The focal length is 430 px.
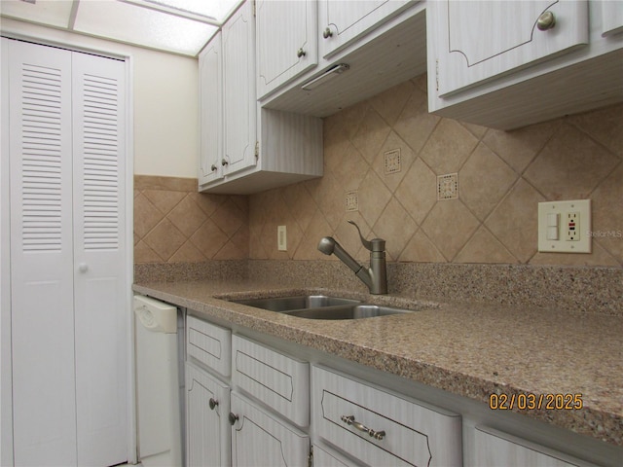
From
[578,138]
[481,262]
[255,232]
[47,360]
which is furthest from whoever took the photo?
[255,232]

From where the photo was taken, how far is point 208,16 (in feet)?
6.73

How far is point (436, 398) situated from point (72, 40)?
2315 millimetres

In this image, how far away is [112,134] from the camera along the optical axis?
222 cm

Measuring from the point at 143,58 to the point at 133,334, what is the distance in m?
1.45

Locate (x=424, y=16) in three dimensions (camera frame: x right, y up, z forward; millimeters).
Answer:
(279, 535, 1068)

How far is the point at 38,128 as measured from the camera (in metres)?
2.03

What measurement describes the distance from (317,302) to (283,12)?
112cm

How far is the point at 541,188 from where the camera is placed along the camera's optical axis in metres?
1.13

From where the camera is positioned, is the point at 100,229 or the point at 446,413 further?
the point at 100,229

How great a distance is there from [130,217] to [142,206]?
82mm

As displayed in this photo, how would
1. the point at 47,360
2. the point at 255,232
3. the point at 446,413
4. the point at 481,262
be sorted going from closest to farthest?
the point at 446,413
the point at 481,262
the point at 47,360
the point at 255,232

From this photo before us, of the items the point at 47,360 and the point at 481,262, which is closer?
the point at 481,262

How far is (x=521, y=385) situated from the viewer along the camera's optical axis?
53 cm

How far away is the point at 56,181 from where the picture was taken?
2.06 meters

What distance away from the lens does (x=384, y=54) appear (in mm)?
1311

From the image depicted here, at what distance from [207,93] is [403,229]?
137cm

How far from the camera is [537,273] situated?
1125mm

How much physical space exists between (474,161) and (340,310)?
0.65 meters

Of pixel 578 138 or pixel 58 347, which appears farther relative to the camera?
pixel 58 347

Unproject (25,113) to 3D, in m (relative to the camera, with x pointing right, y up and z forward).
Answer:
(-1.32, 0.56, 2.01)

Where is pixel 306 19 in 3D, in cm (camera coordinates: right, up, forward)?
(-2, 72, 146)

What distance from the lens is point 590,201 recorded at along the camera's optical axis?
3.39 ft
